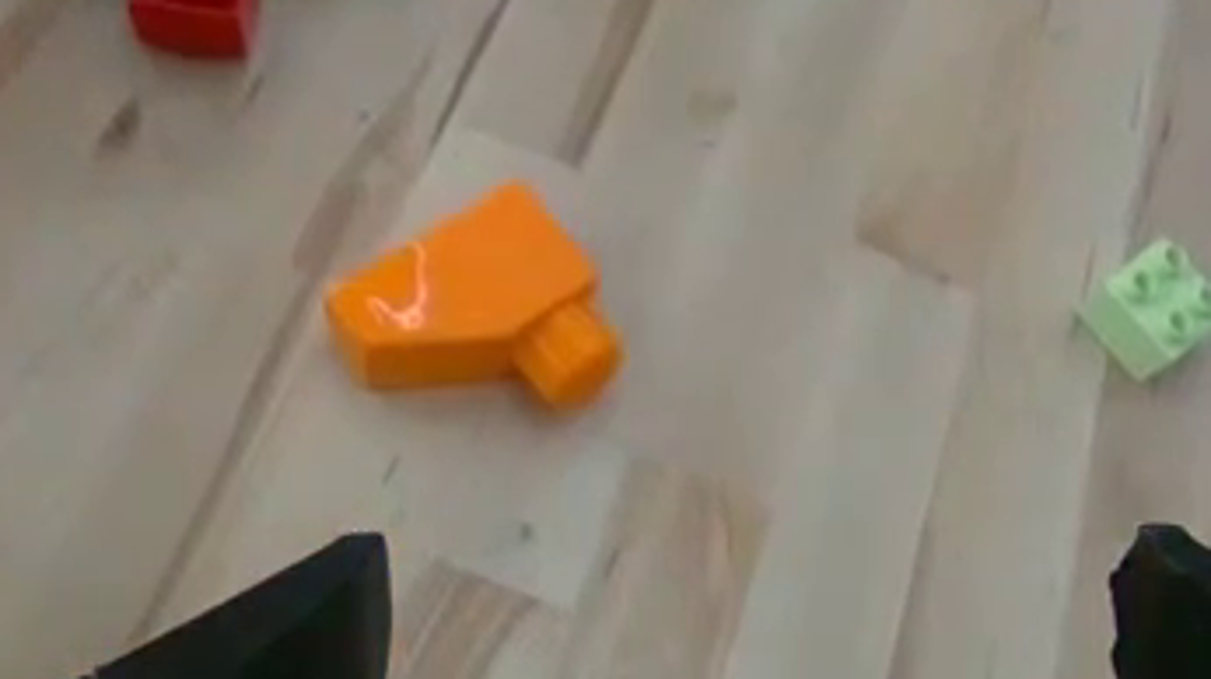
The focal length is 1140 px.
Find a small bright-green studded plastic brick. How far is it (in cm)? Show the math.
Position in the image: (1156, 309)
Edges: (1107, 349), (1198, 273)
Size in the image = sqrt((1198 - 1107)**2 + (349 - 273)**2) = 119 px
Physical size ~ 3.6 cm
Distance = focal length * physical size / size in the image = 1140 * 3.6 / 119 = 34.5 cm
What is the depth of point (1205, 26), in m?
0.42
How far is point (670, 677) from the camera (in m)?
0.30
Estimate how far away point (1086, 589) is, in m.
0.33
